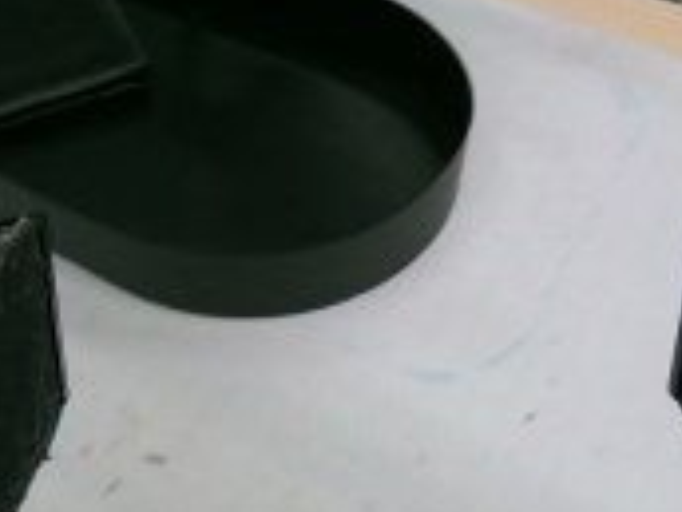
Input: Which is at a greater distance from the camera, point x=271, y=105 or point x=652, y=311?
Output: point x=271, y=105
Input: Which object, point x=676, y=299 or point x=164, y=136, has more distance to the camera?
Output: point x=164, y=136
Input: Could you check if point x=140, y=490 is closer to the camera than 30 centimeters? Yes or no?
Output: yes
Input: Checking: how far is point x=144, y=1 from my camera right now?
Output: 38.6 centimeters
